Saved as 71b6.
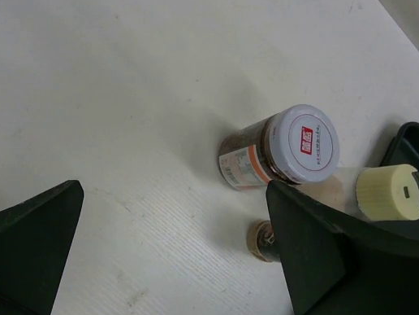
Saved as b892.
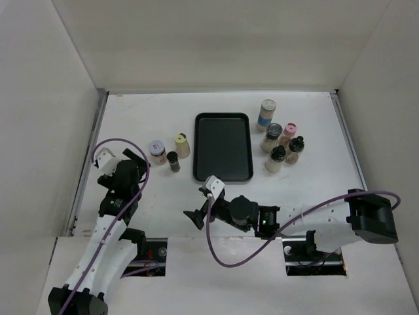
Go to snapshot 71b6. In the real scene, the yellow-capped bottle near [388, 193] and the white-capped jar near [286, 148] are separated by 9.9 centimeters, point to point.
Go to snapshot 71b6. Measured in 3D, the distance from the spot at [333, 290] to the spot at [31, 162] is 23.3 centimeters.
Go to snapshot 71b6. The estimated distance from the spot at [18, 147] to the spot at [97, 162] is 6.3 centimeters.
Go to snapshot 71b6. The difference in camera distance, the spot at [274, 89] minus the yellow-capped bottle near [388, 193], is 10.3 centimeters.
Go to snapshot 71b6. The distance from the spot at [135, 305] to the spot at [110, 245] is 5.3 centimeters.
